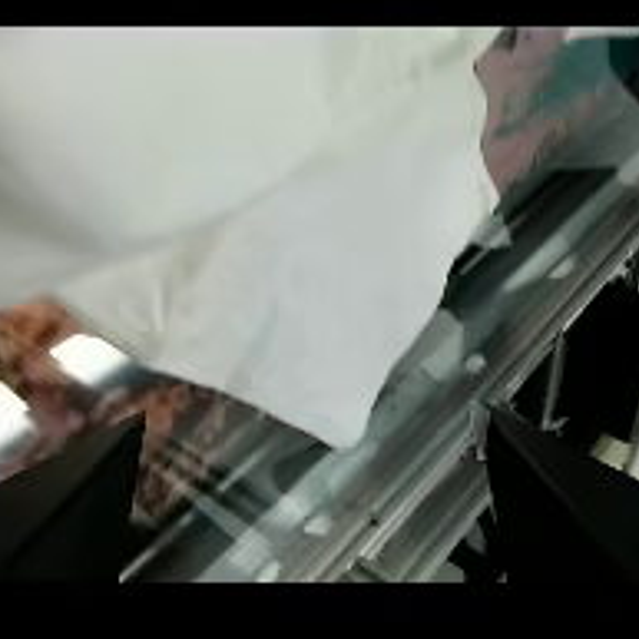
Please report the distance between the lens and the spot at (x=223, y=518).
40.4 cm.
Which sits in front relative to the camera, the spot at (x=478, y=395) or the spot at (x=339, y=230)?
The spot at (x=339, y=230).
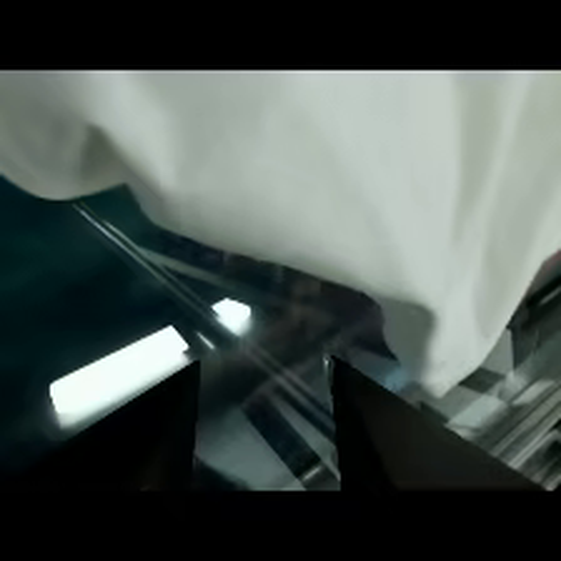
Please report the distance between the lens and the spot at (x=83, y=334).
19.7 cm.
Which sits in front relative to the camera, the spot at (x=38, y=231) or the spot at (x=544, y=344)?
The spot at (x=38, y=231).
